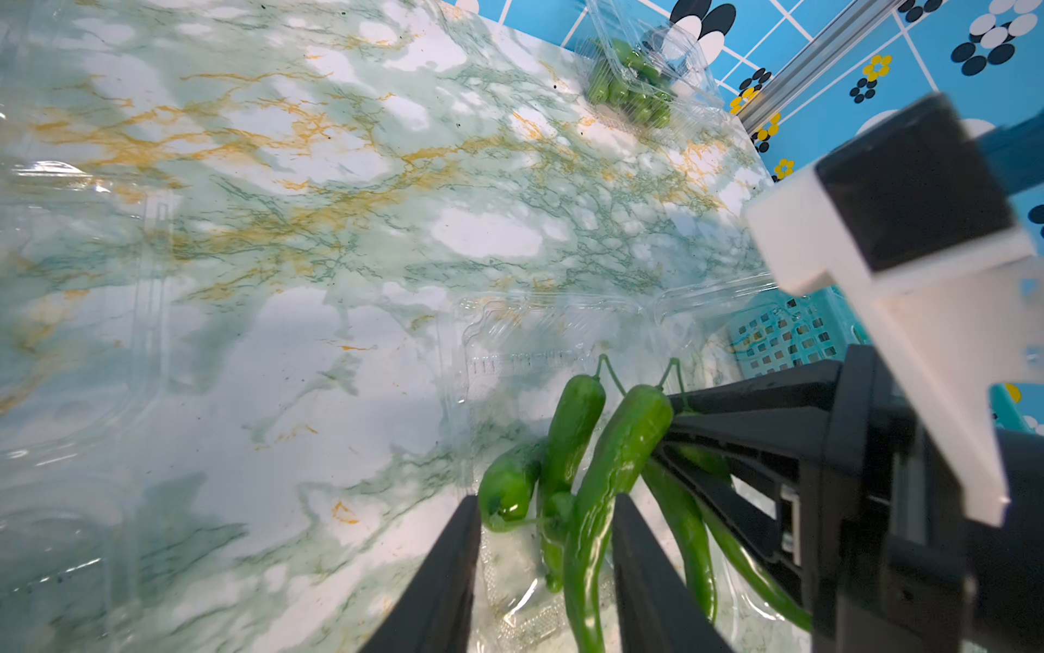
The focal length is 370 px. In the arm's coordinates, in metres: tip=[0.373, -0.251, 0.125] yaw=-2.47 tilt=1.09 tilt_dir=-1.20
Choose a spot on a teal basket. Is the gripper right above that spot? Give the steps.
Teal basket: pixel (778, 333)
Spot straight below the gripper: (425, 525)
Gap right in the image ≈ 0.262 m
Gap up in the image ≈ 0.135 m
Image right, in the arm's axes = (cos(yaw), sin(yaw)) = (cos(-2.47), sin(-2.47)) = (-0.783, -0.622)
Image up, in the arm's axes = (-sin(yaw), cos(yaw)) = (0.622, -0.783)
Move = gap right × image right + gap up × image up = 0.262 × (-0.783, -0.622) + 0.135 × (0.622, -0.783) = (-0.121, -0.269) m
Target = tip + move = (0.373, -0.251) + (-0.121, -0.269) = (0.252, -0.520) m
Distance to move = √((-0.121)² + (-0.269)²) = 0.295 m
Lined up (within 0.02 m)? 0.295 ≥ 0.02, so no
